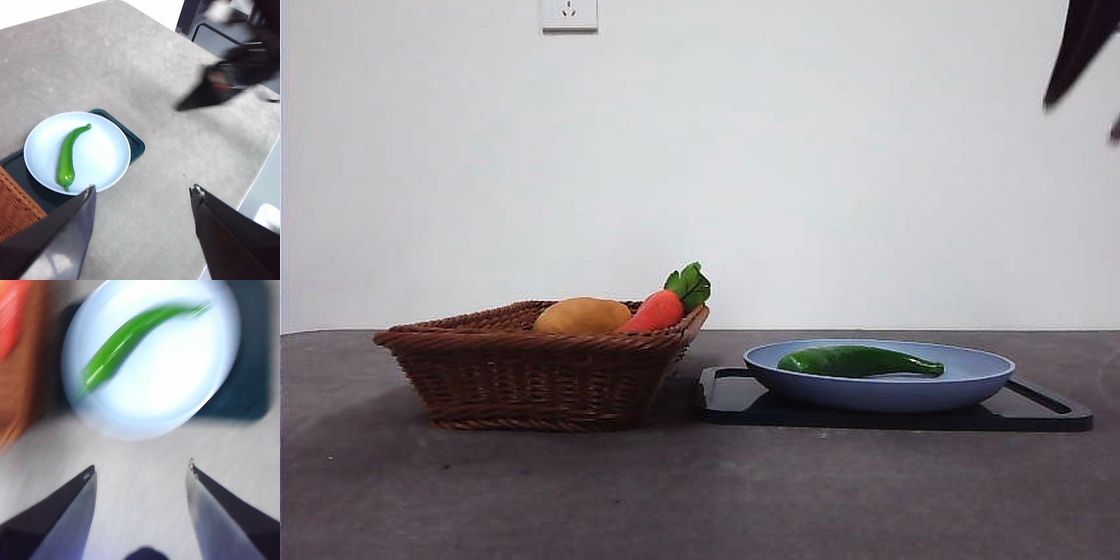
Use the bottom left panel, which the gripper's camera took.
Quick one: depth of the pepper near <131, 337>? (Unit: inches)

12.9 inches

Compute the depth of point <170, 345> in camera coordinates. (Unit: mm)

328 millimeters

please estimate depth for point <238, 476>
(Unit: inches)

11.5 inches

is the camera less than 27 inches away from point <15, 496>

Yes

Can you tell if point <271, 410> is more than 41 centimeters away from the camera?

No

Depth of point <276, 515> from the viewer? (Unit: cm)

27.3 centimeters

